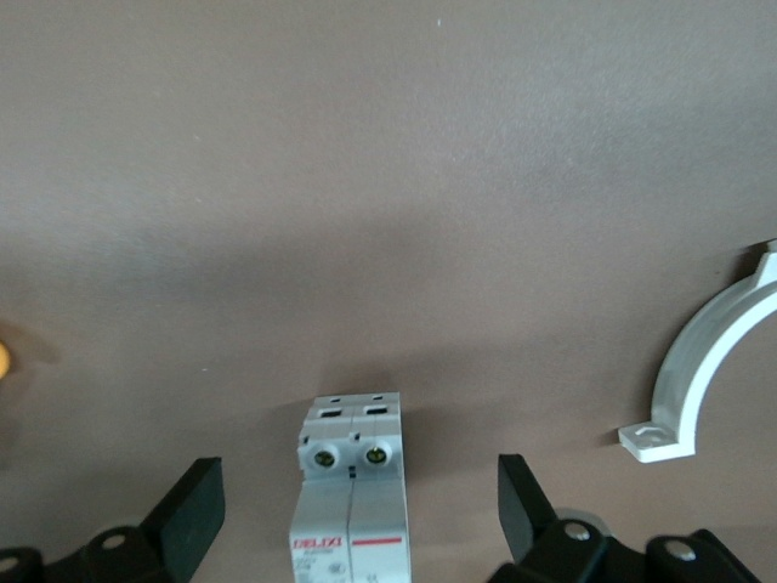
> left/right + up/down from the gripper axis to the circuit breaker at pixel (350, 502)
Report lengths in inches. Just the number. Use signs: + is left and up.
0.1, -0.3
